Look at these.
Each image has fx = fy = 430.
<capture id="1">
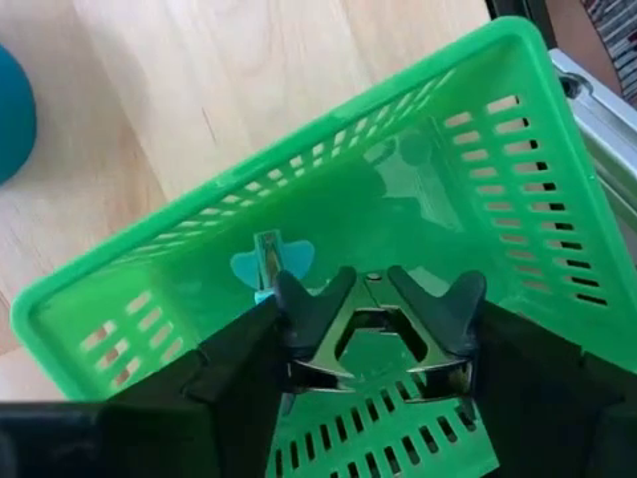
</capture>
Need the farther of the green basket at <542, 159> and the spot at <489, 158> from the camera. spot at <489, 158>
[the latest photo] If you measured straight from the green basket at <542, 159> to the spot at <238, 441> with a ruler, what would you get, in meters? 0.113
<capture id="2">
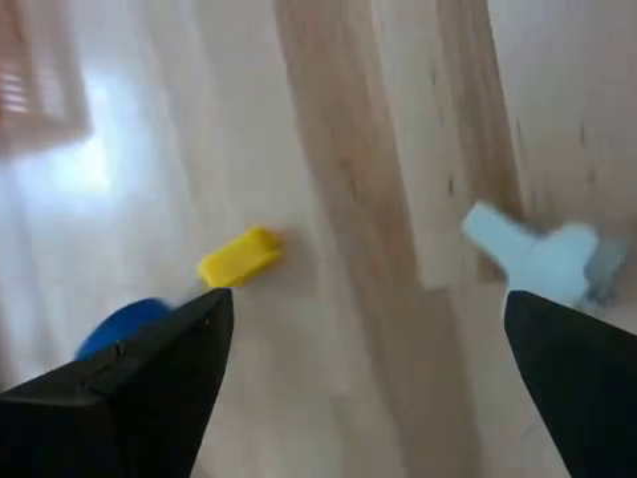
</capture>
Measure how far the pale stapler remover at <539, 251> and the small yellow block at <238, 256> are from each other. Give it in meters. 0.127
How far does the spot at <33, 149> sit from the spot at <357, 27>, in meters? 0.230
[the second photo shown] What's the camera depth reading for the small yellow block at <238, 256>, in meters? 0.201
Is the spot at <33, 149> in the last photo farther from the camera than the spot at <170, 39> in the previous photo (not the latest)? Yes.
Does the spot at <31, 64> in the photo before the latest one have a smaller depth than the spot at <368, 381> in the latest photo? Yes.
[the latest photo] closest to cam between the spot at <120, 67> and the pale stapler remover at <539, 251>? pale stapler remover at <539, 251>
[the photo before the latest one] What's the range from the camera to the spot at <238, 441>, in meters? 0.067
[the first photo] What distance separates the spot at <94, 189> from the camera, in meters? 0.161
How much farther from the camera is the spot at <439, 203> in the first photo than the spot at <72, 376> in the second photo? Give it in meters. 0.105
